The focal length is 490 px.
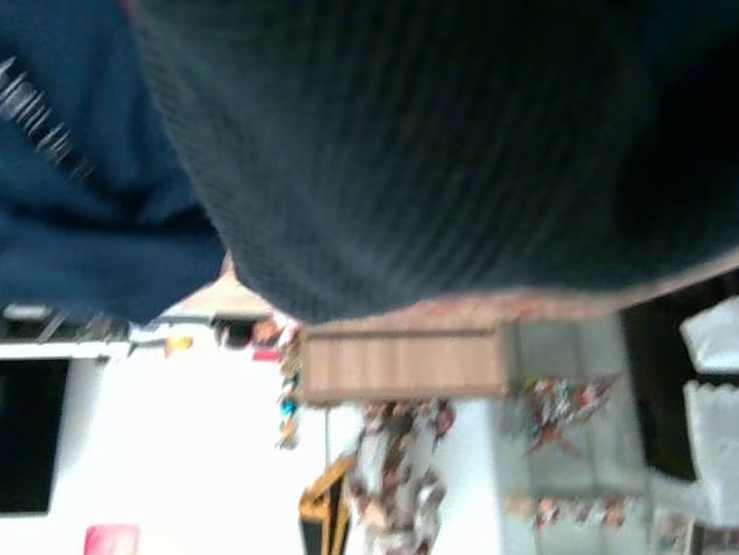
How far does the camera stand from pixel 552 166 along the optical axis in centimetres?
6.2

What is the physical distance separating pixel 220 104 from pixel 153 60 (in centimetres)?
1.2

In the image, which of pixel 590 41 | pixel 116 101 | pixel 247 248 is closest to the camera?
pixel 590 41

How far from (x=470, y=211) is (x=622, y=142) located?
22 millimetres

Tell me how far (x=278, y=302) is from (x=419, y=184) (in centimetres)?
4.5

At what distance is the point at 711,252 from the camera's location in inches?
2.48

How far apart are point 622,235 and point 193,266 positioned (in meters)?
0.219

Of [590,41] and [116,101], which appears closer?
[590,41]

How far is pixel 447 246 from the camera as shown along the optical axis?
0.218 ft

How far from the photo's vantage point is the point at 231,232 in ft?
0.284

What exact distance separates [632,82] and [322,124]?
4.0cm

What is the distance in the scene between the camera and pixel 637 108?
0.065 metres

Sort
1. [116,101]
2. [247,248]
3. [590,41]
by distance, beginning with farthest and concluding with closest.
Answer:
[116,101] → [247,248] → [590,41]

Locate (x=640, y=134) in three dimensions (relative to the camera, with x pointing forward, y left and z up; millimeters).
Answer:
(67, -37, 19)

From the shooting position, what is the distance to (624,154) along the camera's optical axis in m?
0.066

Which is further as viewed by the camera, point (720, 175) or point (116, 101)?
point (116, 101)

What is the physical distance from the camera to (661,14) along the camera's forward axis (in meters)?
0.064

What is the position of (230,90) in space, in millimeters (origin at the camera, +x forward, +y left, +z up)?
(63, 18, 24)

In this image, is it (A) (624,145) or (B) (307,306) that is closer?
(A) (624,145)

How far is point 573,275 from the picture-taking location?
61 millimetres

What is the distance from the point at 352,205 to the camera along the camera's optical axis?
6.6 cm

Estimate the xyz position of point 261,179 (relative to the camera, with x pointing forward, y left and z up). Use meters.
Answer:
(0.072, 0.016, 0.014)

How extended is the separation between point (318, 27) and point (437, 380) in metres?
1.321
